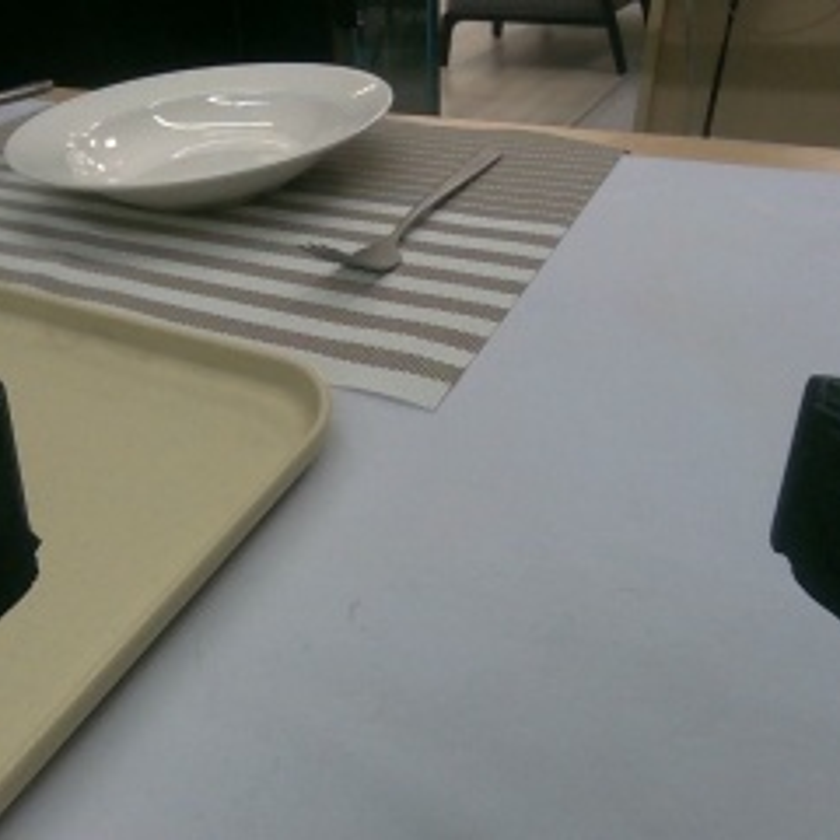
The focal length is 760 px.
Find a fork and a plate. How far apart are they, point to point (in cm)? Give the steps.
Fork: pixel (376, 257), depth ≈ 33.7 cm
Plate: pixel (180, 141), depth ≈ 47.1 cm
Offset in the image plane ≈ 15.3 cm
Depth offset = 47.1 - 33.7 = 13.4 cm
Distance = sqrt(offset in the image plane^2 + depth offset^2) = sqrt(15.3^2 + 13.4^2) = 20.3 cm
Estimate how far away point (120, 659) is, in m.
0.17
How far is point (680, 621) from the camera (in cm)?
17.7
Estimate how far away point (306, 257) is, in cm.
34.8
